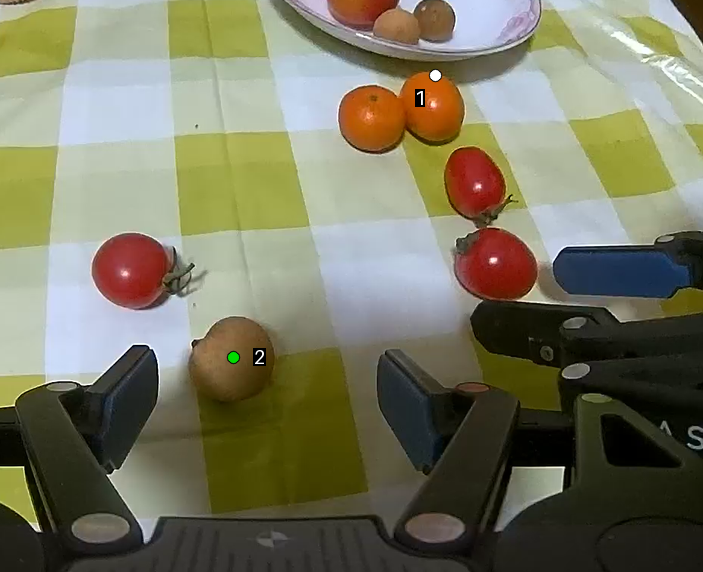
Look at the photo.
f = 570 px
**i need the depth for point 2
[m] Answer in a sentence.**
The camera sees point 2 at a depth of 0.188 meters.

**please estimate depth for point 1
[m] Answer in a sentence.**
In camera coordinates, point 1 has a depth of 0.272 meters.

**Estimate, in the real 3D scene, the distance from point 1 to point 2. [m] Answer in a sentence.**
distance from point 1 to point 2 is roughly 0.175 meters

